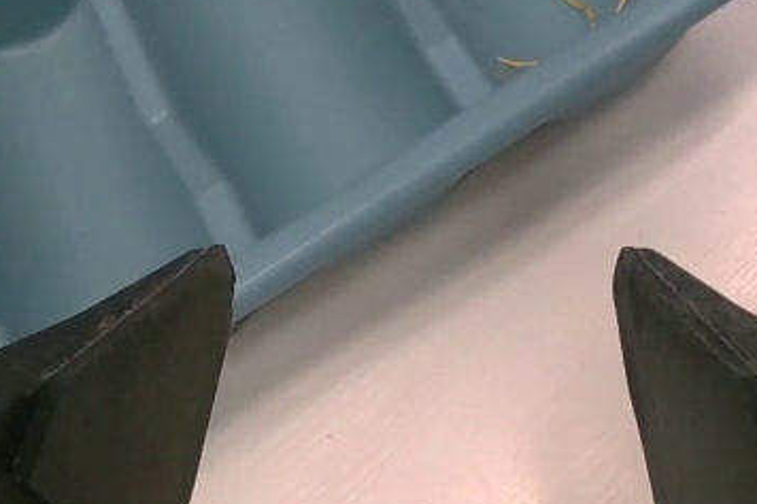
L/R offset from the gripper to the teal compartment tray located at (177, 32) (cm) = left by 13.9
the teal compartment tray located at (177, 32) forward distance from tips along the gripper's pointing direction (cm) = 25.0
